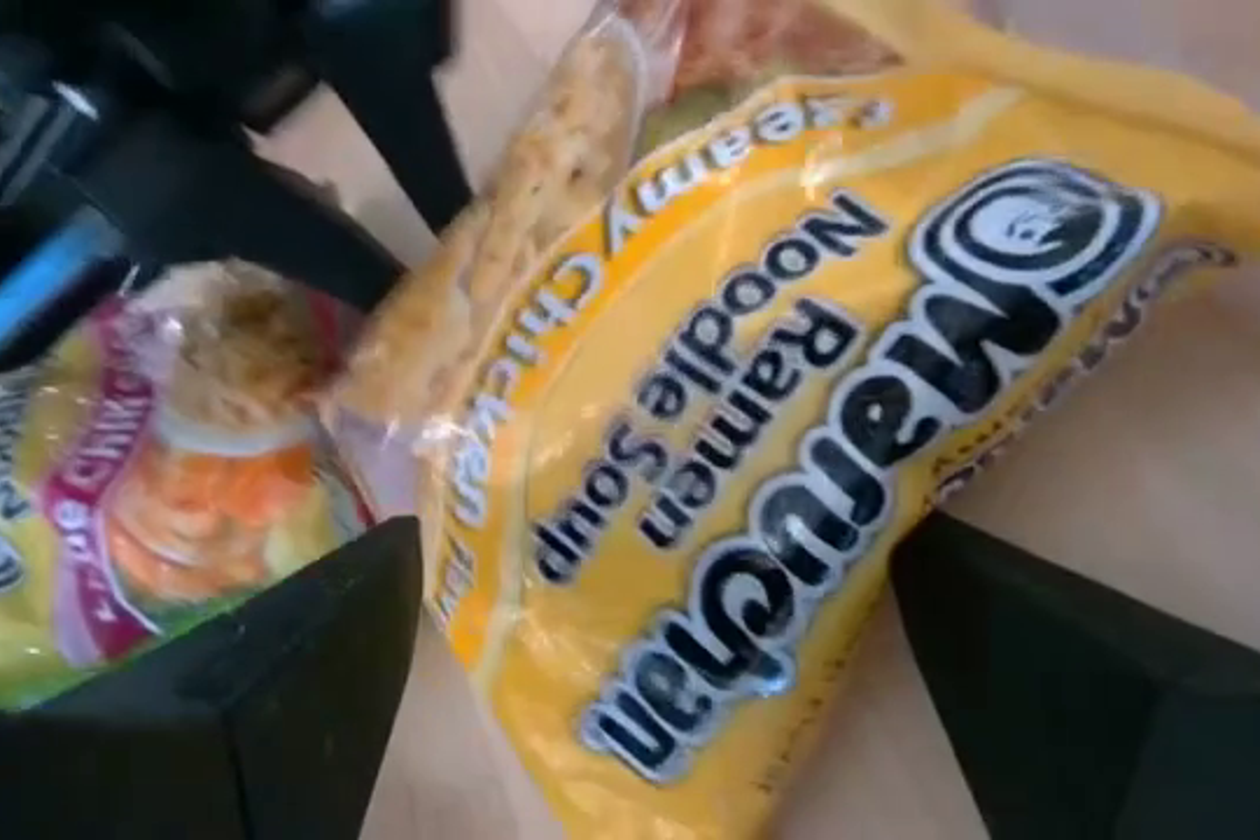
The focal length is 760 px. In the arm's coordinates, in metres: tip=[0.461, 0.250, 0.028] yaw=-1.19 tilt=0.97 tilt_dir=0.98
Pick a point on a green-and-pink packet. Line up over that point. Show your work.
Green-and-pink packet: pixel (117, 477)
Spot straight below the gripper: (650, 549)
Error right in the image ≈ -0.114 m
Error up in the image ≈ 0.025 m
Image right, in the arm's axes = (cos(yaw), sin(yaw)) = (cos(-1.19), sin(-1.19)) = (0.372, -0.928)
Image up, in the arm's axes = (-sin(yaw), cos(yaw)) = (0.928, 0.372)
Move = error right × image right + error up × image up = -0.114 × (0.372, -0.928) + 0.025 × (0.928, 0.372) = (-0.019, 0.115) m
Target = tip + move = (0.461, 0.250) + (-0.019, 0.115) = (0.442, 0.365) m
Distance to move = √((-0.019)² + 0.115²) = 0.117 m
Lined up before moving (within 0.02 m)? 0.117 ≥ 0.02, so no
